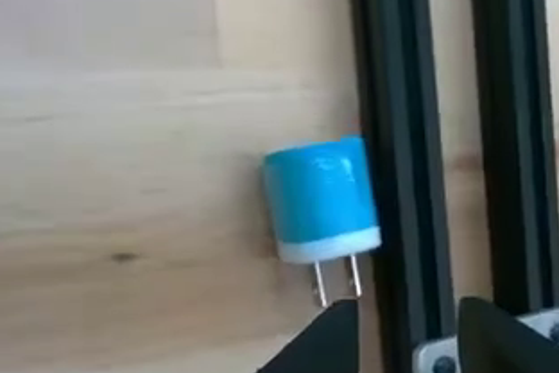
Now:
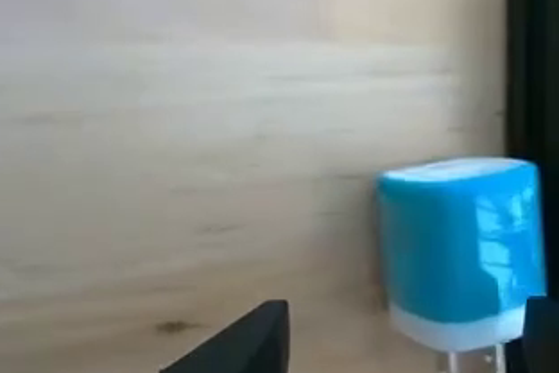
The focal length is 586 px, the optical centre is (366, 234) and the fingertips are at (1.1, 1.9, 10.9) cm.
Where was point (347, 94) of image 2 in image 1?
[237, 103]
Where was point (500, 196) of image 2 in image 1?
[336, 159]
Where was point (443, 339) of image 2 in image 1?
[304, 255]
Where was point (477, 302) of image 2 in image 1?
[322, 228]
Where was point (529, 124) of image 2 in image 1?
[374, 122]
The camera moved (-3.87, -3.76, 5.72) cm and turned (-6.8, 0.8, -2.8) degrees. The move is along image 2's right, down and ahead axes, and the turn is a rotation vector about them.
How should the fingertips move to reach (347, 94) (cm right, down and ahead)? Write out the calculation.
Match in image 1: (237, 103)
Lens distortion: small
Corrected for the turn = (237, 103) rotated by (6.8, -0.8, 2.8) degrees = (232, 20)
Shift in x = 232 - 347 = -115 px
Pixels from centre = 232 - 366 = -134 px
Depth = (focal length * move right - pixels from centre * move ahead) / shift = (586 * (-3.87) - (-134) * 5.72) / (-115) = (-2267.82 - (-766.48)) / (-115) = -1501.34 / (-115) = 13.1 cm
Right of the camera = (x - centre x) * depth / focal length = (347 - 366) * 13.1 / 586 = -0.4 cm
Down from the camera = (y - centre y) * depth / focal length = (94 - 234) * 13.1 / 586 = -3.1 cm
From the fingertips = (right, down, depth) - fingertips = (-0.4, -3.1, 13.1) - (1.1, 1.9, 10.9) = (-1.5, -5.0, 2.2) cm
Between the fingers? no
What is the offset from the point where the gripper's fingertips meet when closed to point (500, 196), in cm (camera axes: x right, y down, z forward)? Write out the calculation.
Match in image 1: (336, 159)
Lens distortion: small
Corrected for the turn = (336, 159) rotated by (6.8, -0.8, 2.8) degrees = (333, 85)
Shift in x = 333 - 500 = -167 px
Pixels from centre = 333 - 366 = -33 px
Depth = (focal length * move right - pixels from centre * move ahead) / shift = (586 * (-3.87) - (-33) * 5.72) / (-167) = (-2267.82 - (-188.76)) / (-167) = -2079.06 / (-167) = 12.4 cm
Right of the camera = (x - centre x) * depth / focal length = (500 - 366) * 12.4 / 586 = 2.8 cm
Down from the camera = (y - centre y) * depth / focal length = (196 - 234) * 12.4 / 586 = -0.8 cm
From the fingertips = (right, down, depth) - fingertips = (2.8, -0.8, 12.4) - (1.1, 1.9, 10.9) = (1.7, -2.7, 1.5) cm
Between the fingers? no
